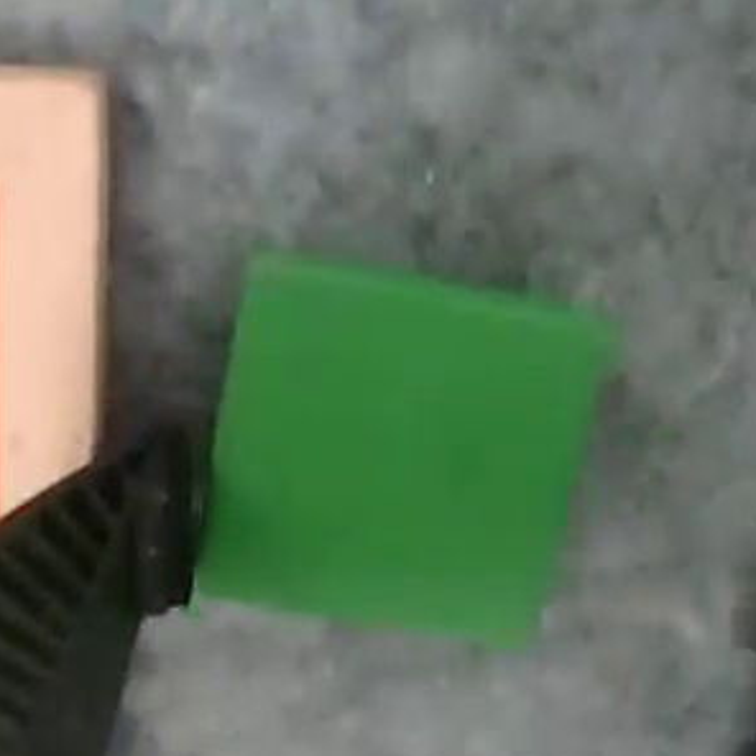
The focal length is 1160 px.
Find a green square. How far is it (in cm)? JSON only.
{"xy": [402, 450], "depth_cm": 11.8}
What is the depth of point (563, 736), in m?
0.142
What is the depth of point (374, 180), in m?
0.125
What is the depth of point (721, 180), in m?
0.125
